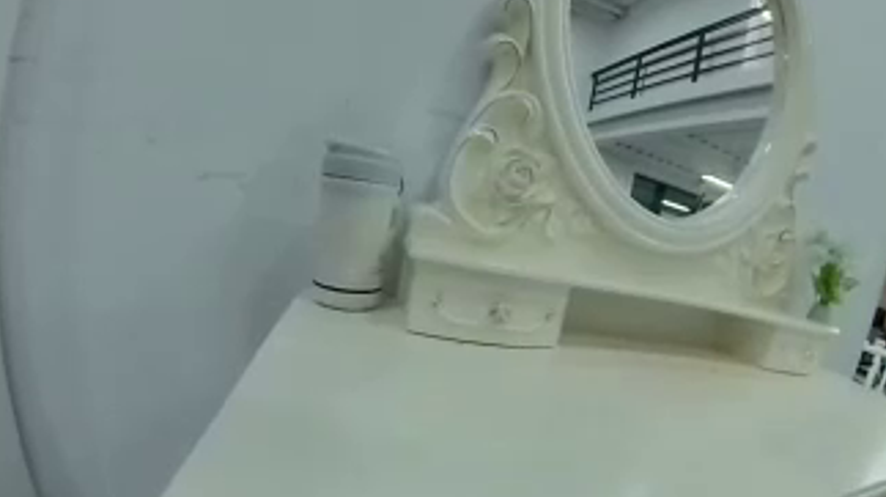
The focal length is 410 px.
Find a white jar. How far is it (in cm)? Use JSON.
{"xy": [355, 223], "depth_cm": 43.2}
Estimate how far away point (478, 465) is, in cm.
23.2
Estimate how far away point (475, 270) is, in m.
0.41
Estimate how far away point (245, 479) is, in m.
0.17
